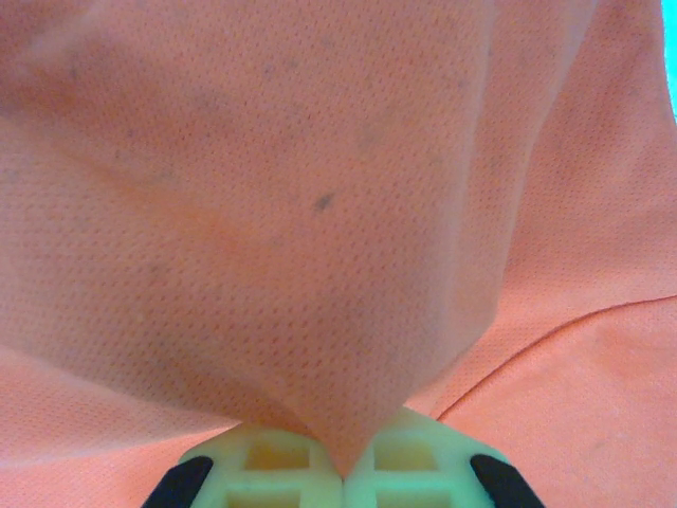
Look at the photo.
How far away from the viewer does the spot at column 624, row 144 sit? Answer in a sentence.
Its depth is about 10.2 centimeters.

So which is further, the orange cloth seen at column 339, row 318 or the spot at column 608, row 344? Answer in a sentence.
It would be the spot at column 608, row 344.

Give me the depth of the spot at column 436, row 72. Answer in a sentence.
It's about 8.2 centimeters away.

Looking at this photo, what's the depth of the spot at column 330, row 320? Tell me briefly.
About 7.0 centimeters.

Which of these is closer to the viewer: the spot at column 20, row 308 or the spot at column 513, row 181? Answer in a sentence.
The closer one is the spot at column 20, row 308.

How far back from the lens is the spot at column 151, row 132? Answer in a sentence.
I'd estimate 8.4 centimeters.

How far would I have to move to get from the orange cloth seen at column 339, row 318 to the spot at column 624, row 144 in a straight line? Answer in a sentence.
It's about 8.7 centimeters.

